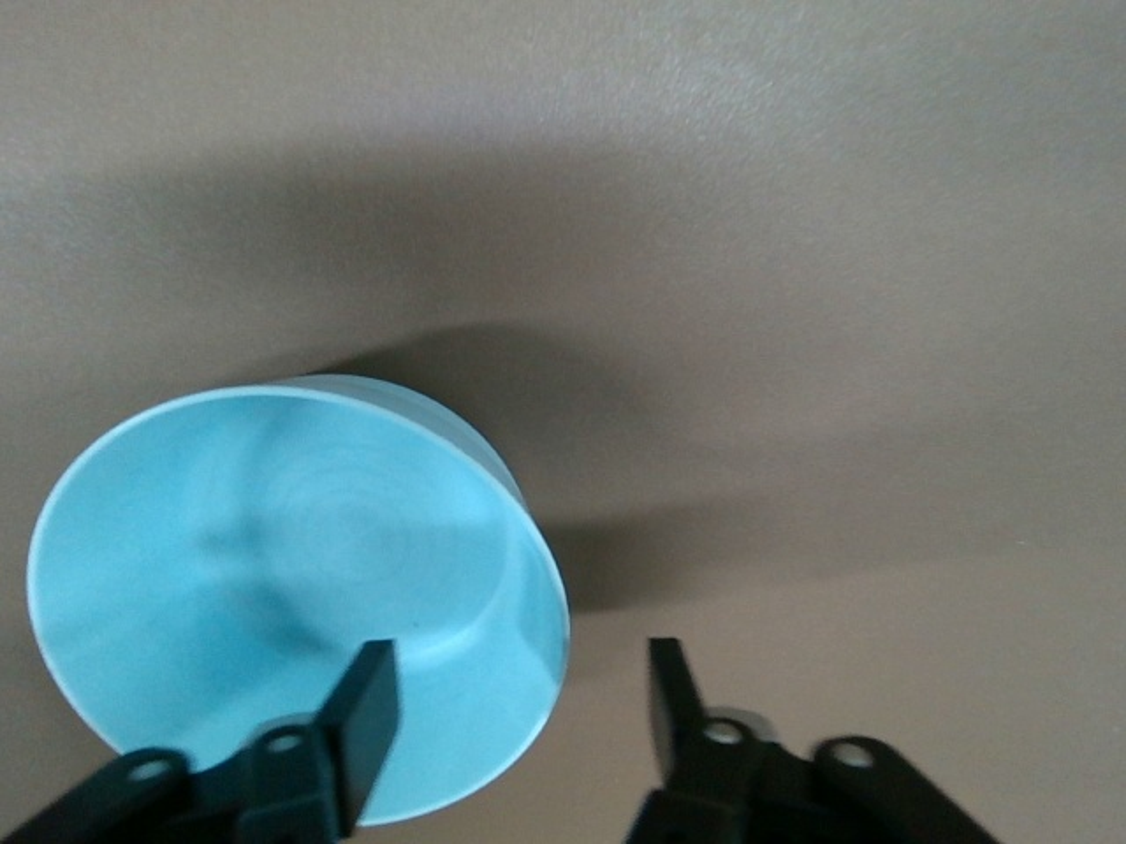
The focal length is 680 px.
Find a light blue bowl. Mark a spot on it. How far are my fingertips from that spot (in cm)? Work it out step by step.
Where the fingertips would meet: pixel (522, 672), depth ≈ 16.4 cm
Light blue bowl: pixel (248, 531), depth ≈ 19.0 cm
Forward = object depth - fingertip depth = 19.0 - 16.4 = 2.6 cm
Right of the fingertips ≈ -7.9 cm
Down from the fingertips ≈ -3.0 cm
Total distance = √(forward² + right² + down²) = √(2.6² + (-7.9)² + (-3.0)²) = 8.8 cm
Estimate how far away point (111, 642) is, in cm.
16.8
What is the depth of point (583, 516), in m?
0.193
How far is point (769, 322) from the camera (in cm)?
17.3
